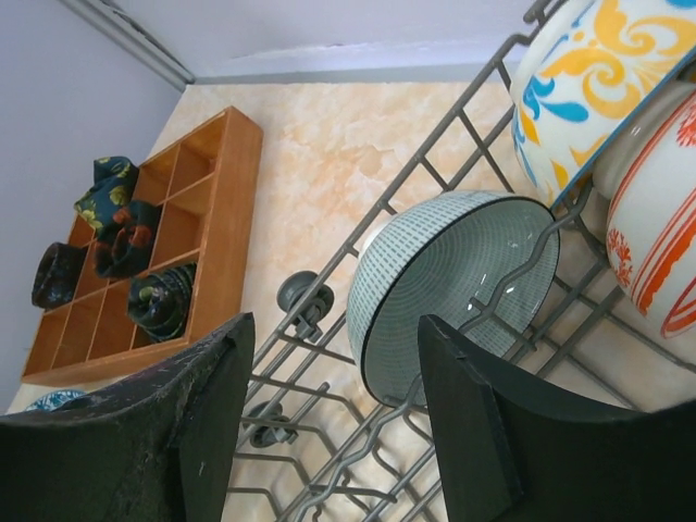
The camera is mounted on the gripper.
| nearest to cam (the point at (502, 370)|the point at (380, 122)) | the point at (502, 370) |
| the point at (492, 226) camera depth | 20.1 cm |
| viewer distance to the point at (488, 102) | 31.4 cm |
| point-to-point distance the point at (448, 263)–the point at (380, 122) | 19.8 cm |
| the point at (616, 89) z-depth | 14.1 cm |
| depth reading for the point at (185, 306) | 36.2 cm |
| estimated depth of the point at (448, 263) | 22.5 cm |
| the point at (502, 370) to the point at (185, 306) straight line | 31.9 cm |
